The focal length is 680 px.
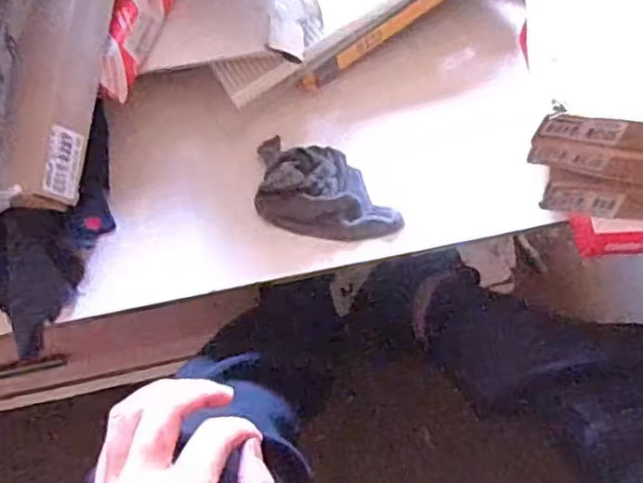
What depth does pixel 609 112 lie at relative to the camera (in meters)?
0.61

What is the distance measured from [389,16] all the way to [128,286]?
34.2cm

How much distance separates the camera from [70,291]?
55.2 cm

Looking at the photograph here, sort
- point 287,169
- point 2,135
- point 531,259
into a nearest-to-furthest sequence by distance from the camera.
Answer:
point 2,135, point 287,169, point 531,259

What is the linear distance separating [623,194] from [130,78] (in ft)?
1.34

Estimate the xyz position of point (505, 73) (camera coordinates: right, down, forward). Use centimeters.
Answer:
(18.3, -16.7, 66.5)

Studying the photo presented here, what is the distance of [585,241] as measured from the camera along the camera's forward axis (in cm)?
54.5

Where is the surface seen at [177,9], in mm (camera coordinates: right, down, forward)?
(-131, -209, 602)

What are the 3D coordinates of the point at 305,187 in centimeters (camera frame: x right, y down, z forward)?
(-1.4, -4.6, 56.5)

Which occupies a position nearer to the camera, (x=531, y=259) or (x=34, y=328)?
(x=34, y=328)

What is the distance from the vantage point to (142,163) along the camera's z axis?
59.5 cm

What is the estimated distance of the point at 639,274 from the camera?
1.06 m

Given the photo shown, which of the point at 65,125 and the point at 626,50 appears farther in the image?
the point at 626,50

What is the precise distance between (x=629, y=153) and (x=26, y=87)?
44.2 cm

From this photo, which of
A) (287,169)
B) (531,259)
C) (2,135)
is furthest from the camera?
(531,259)

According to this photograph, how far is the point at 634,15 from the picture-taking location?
0.62m

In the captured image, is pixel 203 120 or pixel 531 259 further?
pixel 531 259

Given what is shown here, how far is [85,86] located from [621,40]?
18.94 inches

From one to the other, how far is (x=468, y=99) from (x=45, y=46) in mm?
391

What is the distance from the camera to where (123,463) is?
36.9 cm

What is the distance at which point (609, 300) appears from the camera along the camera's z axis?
42.59 inches

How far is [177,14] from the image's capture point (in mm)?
601

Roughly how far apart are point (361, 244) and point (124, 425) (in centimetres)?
26.6
